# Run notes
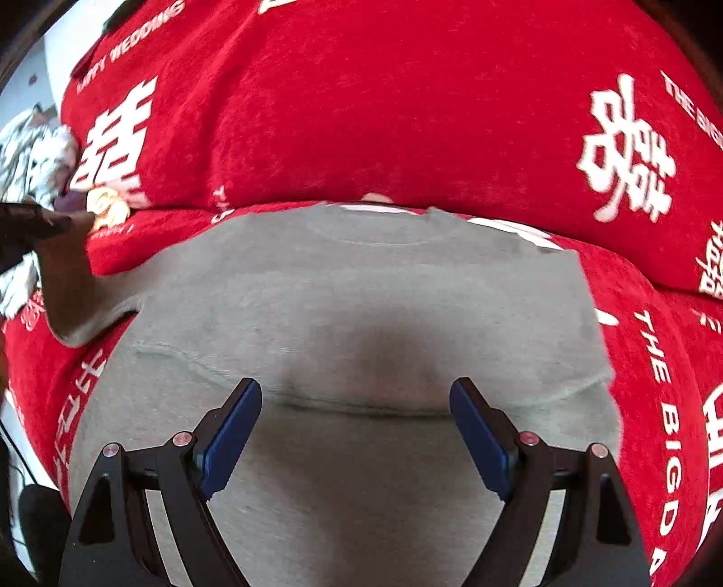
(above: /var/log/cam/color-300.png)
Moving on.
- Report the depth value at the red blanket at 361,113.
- About 24.5 cm.
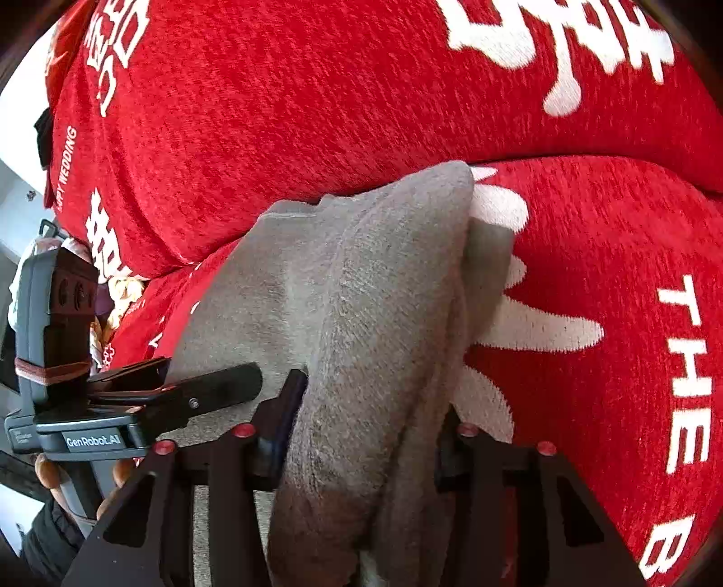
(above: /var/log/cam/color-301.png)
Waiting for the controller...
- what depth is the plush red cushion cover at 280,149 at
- About 19.5 cm.
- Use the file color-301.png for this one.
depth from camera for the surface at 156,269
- About 47.1 cm.
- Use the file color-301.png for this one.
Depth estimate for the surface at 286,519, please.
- About 6.1 cm.
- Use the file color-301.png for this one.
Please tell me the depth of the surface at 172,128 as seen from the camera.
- About 18.7 cm.
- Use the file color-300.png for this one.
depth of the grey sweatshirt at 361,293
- About 21.8 cm.
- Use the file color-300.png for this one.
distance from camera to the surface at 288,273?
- About 24.1 cm.
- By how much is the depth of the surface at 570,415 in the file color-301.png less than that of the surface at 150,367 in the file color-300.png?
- 9.4 cm.
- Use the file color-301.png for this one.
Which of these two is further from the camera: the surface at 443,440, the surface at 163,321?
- The surface at 163,321.
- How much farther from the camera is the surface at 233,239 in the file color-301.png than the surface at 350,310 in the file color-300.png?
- 15.3 cm.
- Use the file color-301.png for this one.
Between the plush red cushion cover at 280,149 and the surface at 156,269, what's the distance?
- About 45.3 cm.
